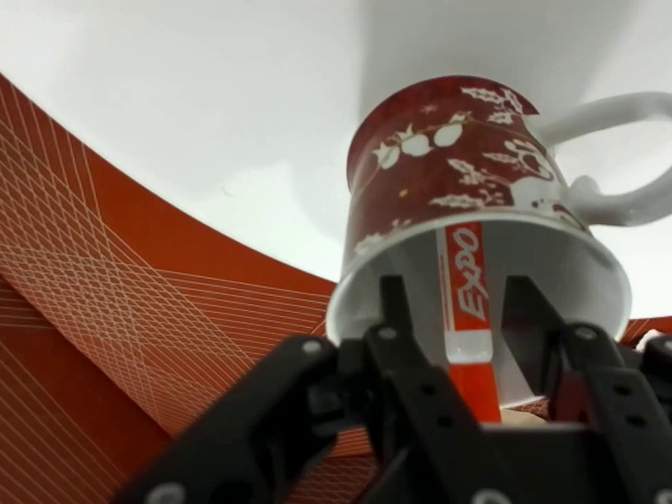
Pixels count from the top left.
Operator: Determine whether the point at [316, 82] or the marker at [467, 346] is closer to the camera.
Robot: the marker at [467, 346]
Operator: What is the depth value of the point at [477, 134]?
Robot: 6.5 in
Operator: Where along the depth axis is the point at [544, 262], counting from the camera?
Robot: 7.1 in
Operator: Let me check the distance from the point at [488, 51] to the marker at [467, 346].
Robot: 4.4 in
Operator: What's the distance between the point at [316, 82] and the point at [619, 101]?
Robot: 4.4 in
